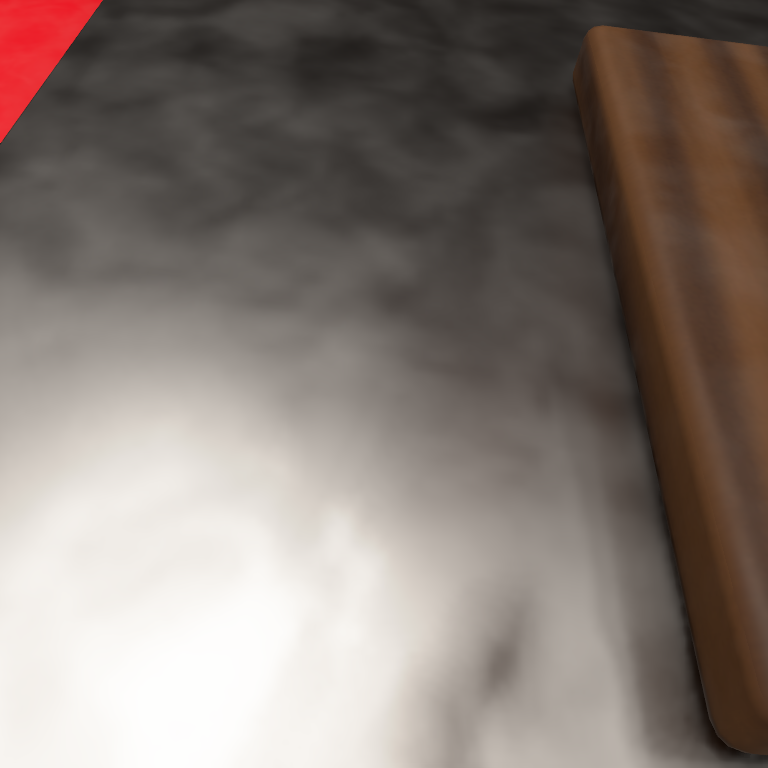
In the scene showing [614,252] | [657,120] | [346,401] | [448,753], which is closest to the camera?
[448,753]

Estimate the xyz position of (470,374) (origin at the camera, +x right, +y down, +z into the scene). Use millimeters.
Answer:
(36, -4, 297)

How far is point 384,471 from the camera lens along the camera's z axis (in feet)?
0.862

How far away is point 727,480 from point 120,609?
196 millimetres

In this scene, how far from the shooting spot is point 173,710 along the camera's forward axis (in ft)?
0.673

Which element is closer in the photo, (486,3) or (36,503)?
(36,503)

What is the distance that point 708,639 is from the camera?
0.710ft

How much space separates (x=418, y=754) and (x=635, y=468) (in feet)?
0.440

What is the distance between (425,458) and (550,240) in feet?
0.494

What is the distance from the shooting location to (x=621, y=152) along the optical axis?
0.349 meters

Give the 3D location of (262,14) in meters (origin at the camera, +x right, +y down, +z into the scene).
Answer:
(-0.082, -0.249, 0.480)

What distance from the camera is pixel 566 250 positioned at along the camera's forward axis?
0.354 m

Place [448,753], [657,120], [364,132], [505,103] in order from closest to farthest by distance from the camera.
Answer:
[448,753] → [657,120] → [364,132] → [505,103]

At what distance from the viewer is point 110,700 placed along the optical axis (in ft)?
0.674

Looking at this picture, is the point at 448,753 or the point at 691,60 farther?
the point at 691,60

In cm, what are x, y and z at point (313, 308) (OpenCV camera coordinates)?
(-3.1, -3.3, 31.2)

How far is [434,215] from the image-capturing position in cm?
36.1

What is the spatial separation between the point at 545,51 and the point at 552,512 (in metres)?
0.359

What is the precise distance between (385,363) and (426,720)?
138mm

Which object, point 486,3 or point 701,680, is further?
point 486,3

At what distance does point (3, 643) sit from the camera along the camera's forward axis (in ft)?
0.696

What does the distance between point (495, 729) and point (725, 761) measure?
6.9 cm

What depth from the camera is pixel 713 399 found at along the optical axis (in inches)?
9.75
